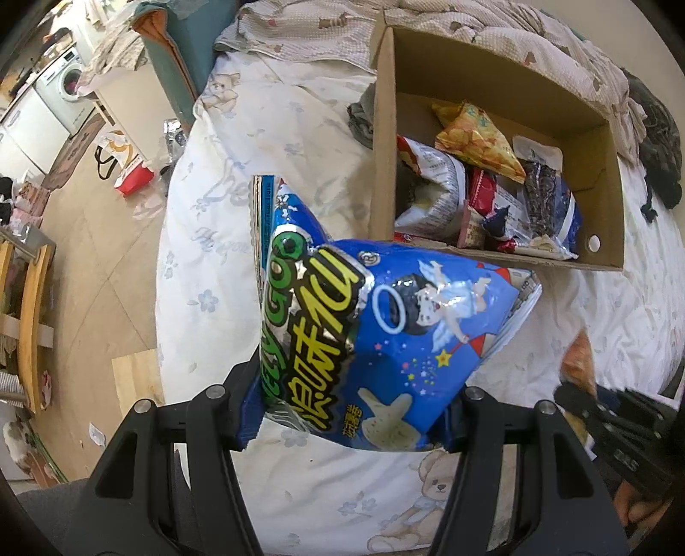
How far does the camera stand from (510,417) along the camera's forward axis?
66mm

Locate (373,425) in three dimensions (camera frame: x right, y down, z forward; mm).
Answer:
(9, 48, 73)

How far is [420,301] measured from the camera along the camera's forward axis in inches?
2.54

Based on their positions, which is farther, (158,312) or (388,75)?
(158,312)

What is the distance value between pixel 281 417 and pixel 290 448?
12.9 cm

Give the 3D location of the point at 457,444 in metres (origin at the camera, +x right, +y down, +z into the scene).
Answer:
(0.034, 0.051, 0.061)

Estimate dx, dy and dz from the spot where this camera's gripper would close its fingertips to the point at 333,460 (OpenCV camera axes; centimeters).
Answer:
(-0.8, 11.8, 4.6)

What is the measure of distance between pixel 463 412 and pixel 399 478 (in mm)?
163

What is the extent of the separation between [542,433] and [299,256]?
0.295 ft

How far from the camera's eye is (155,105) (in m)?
0.49

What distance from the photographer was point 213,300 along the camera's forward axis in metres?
0.22

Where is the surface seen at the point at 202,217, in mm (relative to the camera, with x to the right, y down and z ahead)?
(-154, -62, 253)

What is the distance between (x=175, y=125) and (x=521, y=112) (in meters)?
0.86

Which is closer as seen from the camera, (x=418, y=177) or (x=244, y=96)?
(x=418, y=177)

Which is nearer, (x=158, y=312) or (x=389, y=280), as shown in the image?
(x=389, y=280)

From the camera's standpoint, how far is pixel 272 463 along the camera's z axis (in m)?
0.17

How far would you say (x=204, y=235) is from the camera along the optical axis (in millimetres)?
246

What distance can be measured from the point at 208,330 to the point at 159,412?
0.523 feet

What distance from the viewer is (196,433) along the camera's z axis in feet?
0.18

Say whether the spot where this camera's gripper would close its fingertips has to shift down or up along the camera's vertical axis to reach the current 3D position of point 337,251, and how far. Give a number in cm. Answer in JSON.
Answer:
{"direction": "up", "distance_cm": 4.1}

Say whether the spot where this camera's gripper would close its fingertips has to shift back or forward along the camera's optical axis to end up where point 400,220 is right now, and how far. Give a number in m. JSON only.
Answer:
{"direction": "forward", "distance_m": 0.052}

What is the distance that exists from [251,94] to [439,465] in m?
0.53

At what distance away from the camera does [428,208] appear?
176 mm

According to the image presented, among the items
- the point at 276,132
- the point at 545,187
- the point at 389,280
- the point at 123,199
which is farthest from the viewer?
the point at 123,199

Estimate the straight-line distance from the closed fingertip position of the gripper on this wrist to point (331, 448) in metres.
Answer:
0.12

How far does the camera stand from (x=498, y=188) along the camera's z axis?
213mm

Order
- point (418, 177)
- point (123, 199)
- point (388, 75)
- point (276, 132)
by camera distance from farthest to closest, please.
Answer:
point (123, 199) → point (276, 132) → point (418, 177) → point (388, 75)
